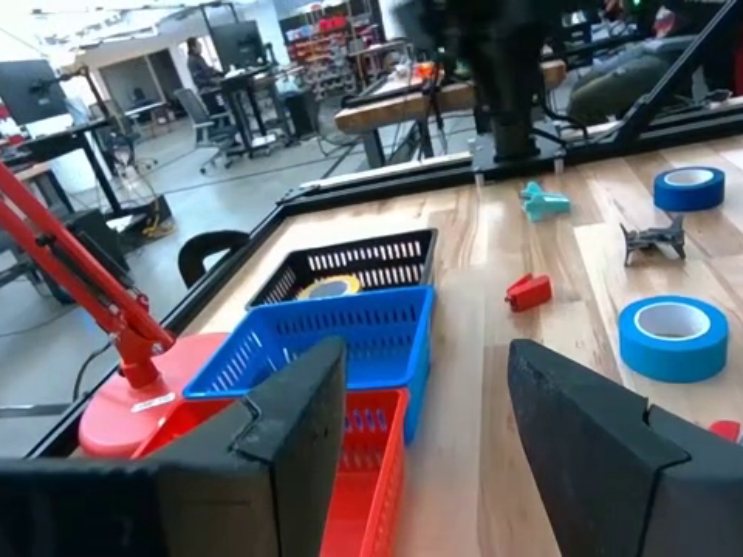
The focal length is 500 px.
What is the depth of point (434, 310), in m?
0.46
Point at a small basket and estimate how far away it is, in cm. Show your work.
Pixel: (387, 260)
Endpoints: (269, 279), (430, 256)
Span in the image = √((430 − 269)² + (279 − 256)²) = 163 px
Actual span ≈ 15.5 cm
Depth = focal length × actual span ÷ span in the image = 500 × 15.5 ÷ 163 = 47.5 cm
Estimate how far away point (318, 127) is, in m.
5.32
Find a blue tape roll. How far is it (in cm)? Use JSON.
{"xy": [672, 327], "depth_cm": 32.9}
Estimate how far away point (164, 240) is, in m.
4.01
